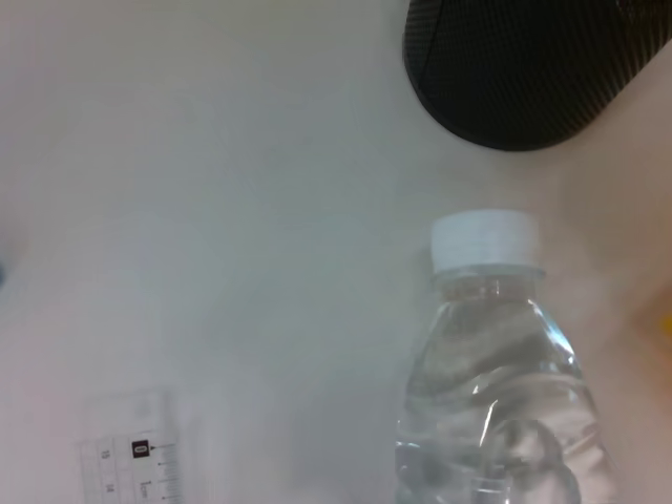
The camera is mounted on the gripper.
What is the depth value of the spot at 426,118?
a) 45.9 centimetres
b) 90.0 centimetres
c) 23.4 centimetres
c
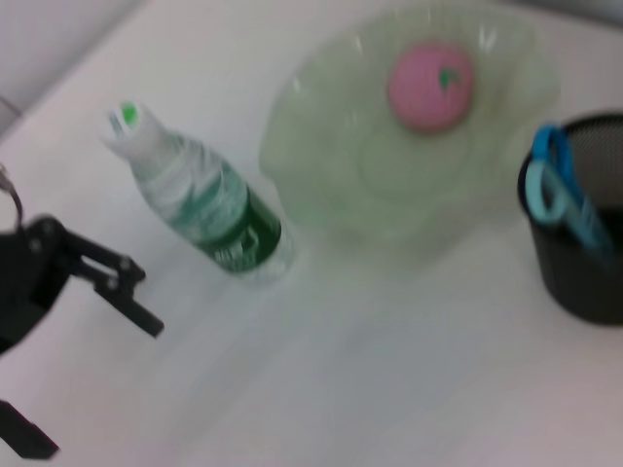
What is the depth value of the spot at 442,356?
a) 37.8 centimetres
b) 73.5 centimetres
a
